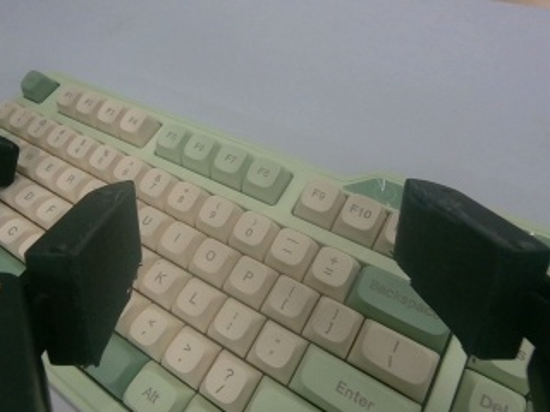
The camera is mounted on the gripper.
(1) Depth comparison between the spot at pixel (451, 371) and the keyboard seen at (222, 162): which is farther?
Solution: the keyboard seen at (222, 162)
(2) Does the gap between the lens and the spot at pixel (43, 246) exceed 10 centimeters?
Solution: nope
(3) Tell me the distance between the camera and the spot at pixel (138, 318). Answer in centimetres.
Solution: 14.5 centimeters
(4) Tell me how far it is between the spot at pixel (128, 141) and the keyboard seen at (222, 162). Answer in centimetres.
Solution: 6.4 centimeters
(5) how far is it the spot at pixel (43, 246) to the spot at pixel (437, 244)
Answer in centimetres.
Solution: 8.3 centimeters
